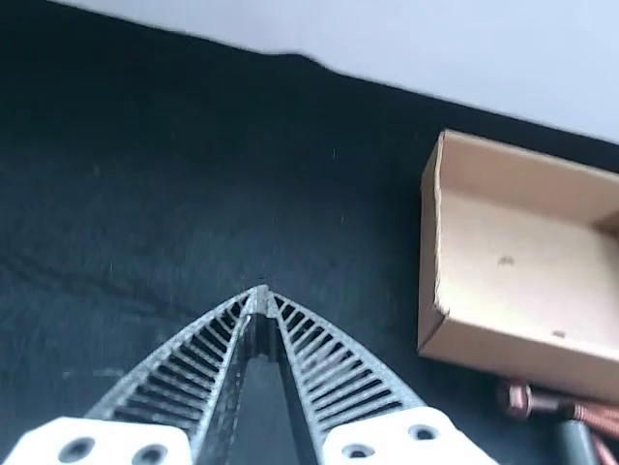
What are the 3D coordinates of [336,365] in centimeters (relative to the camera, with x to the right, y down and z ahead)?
(0.8, 3.1, 9.6)

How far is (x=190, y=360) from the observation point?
0.097m

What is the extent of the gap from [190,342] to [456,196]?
25.0 cm

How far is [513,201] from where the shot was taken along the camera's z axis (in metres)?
0.310

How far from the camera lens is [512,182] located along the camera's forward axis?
301 millimetres

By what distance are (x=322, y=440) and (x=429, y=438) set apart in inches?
0.73

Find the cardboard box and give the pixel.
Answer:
(435, 243)

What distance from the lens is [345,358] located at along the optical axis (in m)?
0.099

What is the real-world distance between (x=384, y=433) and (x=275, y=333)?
0.049 m

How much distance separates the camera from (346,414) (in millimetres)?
83

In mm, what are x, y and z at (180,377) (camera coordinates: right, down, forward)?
(-26, 32, 94)

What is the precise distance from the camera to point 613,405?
0.709 feet

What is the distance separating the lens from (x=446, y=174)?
0.305 metres

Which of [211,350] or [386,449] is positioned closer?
[386,449]

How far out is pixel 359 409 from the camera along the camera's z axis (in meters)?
0.084

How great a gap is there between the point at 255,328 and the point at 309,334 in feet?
0.067
